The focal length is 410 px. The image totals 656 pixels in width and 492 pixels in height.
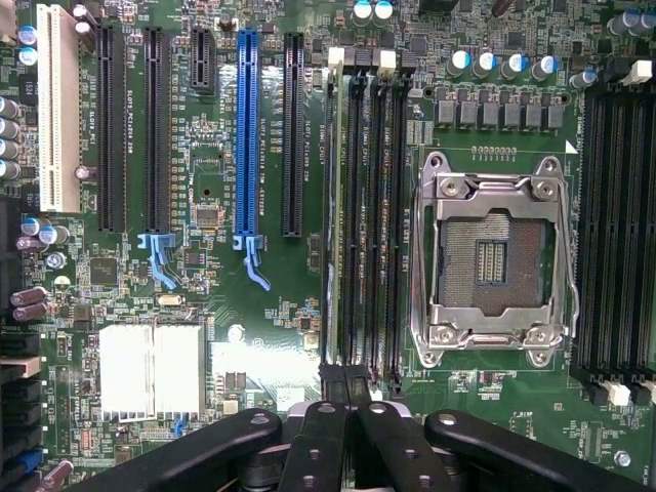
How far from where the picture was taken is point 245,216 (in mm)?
184

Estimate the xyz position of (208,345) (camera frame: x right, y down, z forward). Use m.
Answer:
(-0.057, 0.045, 0.192)

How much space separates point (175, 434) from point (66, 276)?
91 mm

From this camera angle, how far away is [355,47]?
0.188 meters

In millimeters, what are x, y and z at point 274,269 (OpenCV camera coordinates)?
(-25, 9, 192)

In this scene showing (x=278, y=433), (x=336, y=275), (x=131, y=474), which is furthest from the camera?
(x=336, y=275)

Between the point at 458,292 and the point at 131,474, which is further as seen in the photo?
the point at 458,292

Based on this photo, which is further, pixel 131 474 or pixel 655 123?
pixel 655 123

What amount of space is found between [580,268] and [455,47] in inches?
4.83

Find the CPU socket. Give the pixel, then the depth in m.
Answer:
(491, 252), 0.193 m

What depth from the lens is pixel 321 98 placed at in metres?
0.188

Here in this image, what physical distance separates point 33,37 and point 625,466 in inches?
13.75

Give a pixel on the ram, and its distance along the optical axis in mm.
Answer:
(334,205), 186 mm

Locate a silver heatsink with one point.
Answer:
[151, 369]

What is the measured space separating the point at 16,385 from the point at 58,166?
3.99 inches

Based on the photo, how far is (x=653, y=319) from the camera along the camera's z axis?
0.655 ft

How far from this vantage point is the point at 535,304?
0.196 metres

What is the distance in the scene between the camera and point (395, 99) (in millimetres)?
187

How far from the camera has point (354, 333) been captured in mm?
193

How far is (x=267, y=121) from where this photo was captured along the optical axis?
0.615ft
